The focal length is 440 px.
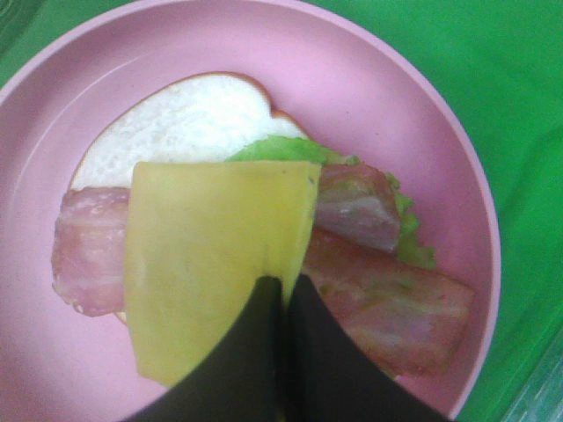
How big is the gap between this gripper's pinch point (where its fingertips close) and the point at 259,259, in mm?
18

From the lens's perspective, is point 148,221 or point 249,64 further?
point 249,64

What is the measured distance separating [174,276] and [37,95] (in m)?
0.085

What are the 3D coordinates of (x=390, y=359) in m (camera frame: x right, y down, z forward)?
(0.043, 0.065, 0.175)

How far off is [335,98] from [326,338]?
0.391 feet

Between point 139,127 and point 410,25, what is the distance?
12.3 centimetres

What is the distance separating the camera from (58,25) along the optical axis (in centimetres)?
18.3

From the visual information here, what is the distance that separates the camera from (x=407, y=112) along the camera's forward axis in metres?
0.173

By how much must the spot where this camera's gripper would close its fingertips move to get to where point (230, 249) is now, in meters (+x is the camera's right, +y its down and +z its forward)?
(-0.016, -0.014, 0.017)

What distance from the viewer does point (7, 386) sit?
0.168 meters

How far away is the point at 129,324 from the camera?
15.4cm

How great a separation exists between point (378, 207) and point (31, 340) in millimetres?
146

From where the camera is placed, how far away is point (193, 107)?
0.168m

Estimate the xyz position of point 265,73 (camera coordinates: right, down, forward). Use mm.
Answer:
(-7, -50, 181)

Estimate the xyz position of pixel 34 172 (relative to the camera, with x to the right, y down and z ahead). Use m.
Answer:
(-0.097, -0.009, 0.174)

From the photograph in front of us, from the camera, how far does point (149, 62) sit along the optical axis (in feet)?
0.574

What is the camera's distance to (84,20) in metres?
0.183

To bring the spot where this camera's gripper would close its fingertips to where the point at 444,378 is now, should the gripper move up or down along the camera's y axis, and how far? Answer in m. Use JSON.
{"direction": "down", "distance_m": 0.042}

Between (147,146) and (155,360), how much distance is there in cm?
7.7

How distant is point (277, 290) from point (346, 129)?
9.8 cm

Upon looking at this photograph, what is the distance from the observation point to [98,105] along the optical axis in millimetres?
175

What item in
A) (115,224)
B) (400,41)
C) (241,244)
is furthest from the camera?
(400,41)

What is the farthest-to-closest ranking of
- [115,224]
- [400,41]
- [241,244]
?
[400,41], [115,224], [241,244]

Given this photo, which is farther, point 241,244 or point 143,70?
point 143,70

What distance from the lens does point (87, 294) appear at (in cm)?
16.5

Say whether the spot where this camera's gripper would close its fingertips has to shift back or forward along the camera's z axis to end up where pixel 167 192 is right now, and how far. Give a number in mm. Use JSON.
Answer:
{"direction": "forward", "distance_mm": 27}
